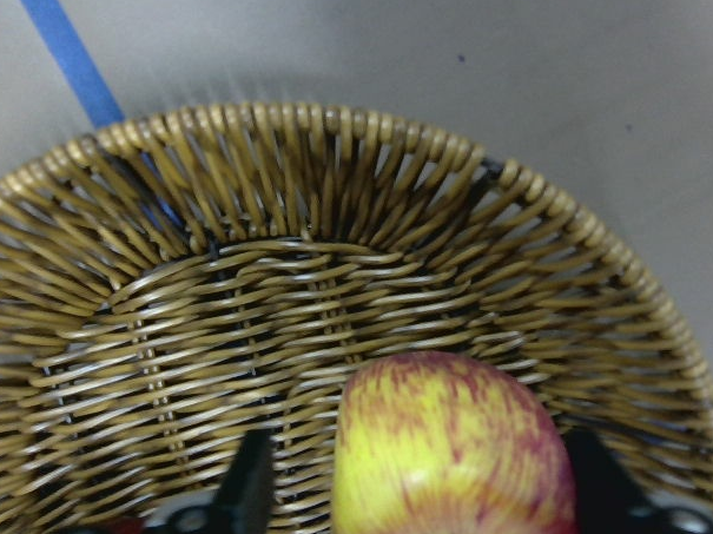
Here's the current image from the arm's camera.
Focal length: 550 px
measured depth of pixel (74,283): 0.165 meters
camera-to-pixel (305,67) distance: 0.161 meters
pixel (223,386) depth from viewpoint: 0.179 meters
